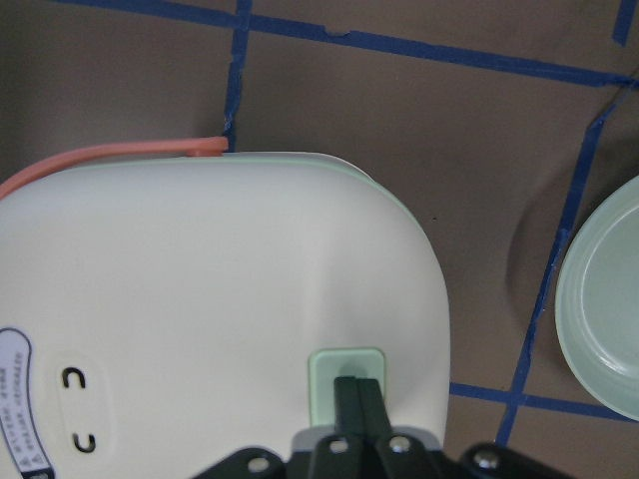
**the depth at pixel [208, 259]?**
Looks like 16.6 centimeters.

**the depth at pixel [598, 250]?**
Looks like 31.6 centimeters.

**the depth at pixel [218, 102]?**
Looks like 31.5 centimeters.

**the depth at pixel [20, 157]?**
Looks like 32.8 centimeters.

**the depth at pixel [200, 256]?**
Looks like 16.6 centimeters.

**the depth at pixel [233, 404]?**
Looks like 17.6 centimeters.

